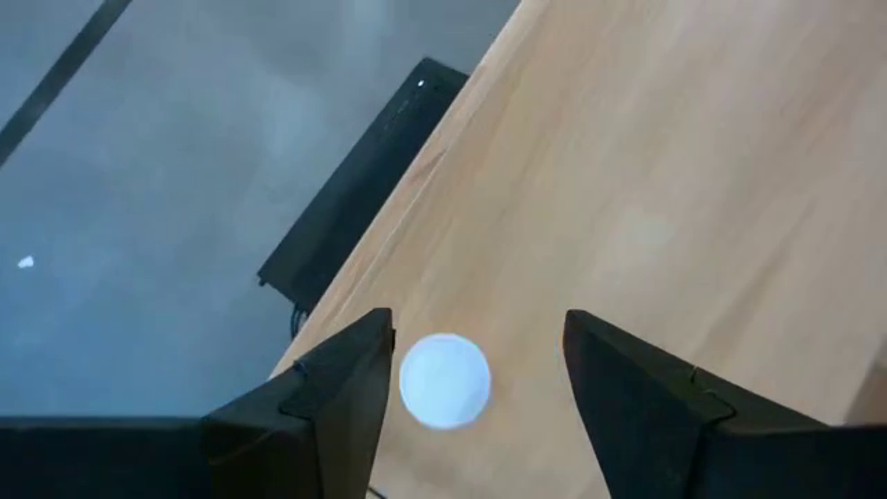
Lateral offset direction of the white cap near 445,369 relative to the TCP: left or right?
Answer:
Left, no doubt.
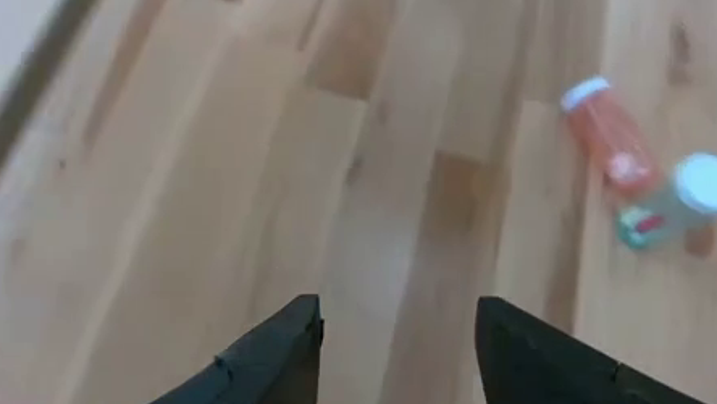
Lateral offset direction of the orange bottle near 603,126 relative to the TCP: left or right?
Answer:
Right, no doubt.
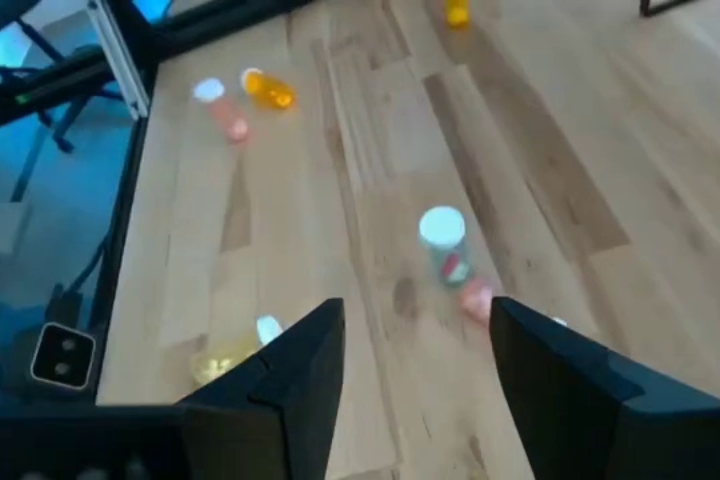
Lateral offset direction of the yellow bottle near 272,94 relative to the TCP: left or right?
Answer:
Left, no doubt.
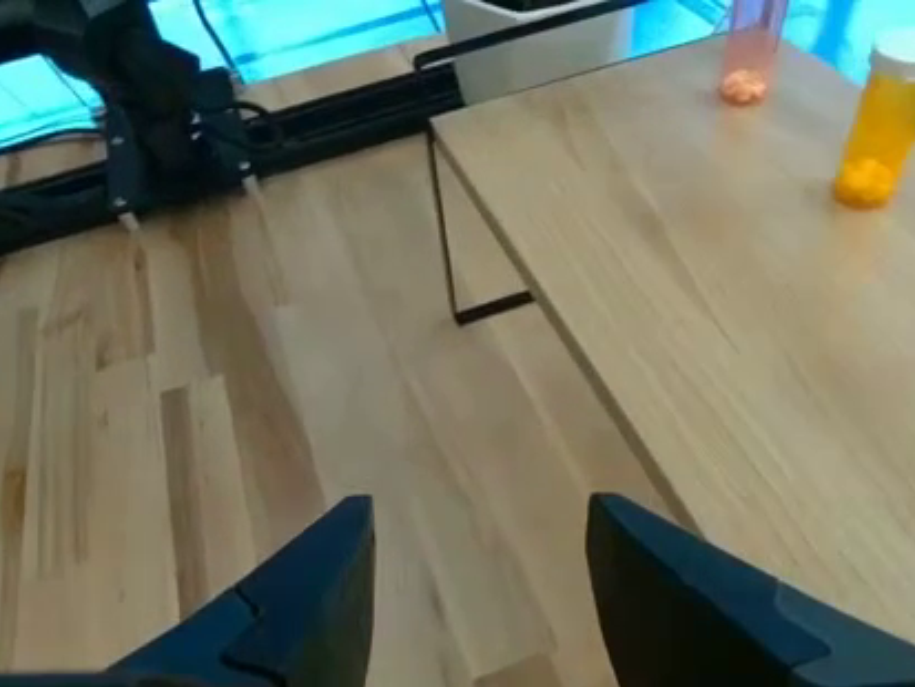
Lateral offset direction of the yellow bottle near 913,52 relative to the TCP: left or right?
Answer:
Right, no doubt.
